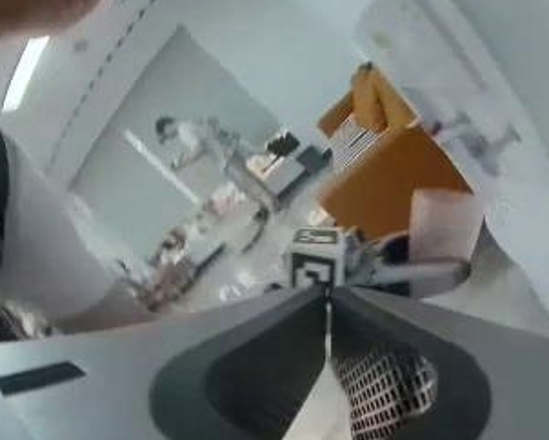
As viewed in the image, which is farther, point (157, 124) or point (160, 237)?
point (160, 237)

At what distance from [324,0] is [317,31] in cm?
114.7

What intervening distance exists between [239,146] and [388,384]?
286.7cm

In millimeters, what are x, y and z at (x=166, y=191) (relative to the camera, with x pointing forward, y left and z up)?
(3639, 1429, 331)

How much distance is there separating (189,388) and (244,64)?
3.169 metres

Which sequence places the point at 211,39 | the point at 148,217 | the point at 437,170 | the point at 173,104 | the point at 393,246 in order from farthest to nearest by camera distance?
the point at 148,217 → the point at 173,104 → the point at 211,39 → the point at 437,170 → the point at 393,246

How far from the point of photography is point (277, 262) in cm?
234.1

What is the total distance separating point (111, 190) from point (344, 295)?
433.9 cm

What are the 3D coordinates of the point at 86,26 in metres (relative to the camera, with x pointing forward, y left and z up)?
(2.093, 1.963, 1.731)

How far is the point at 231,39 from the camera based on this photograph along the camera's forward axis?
8.512 feet

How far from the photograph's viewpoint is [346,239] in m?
0.314

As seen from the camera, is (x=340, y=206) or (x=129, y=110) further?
(x=129, y=110)

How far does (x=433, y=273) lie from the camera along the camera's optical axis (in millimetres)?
240

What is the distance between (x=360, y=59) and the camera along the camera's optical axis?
81.38 inches

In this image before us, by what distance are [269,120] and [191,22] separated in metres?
1.455

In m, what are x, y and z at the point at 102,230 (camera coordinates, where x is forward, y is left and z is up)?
(4.026, 2.568, -0.242)

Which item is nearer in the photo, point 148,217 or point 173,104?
point 173,104

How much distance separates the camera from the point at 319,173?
3.109 metres

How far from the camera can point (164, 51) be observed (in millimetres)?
2827

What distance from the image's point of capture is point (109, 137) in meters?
3.410

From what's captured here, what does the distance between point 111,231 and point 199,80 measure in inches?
102.74

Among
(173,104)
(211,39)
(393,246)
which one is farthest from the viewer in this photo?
(173,104)

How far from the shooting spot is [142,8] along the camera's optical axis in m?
2.458
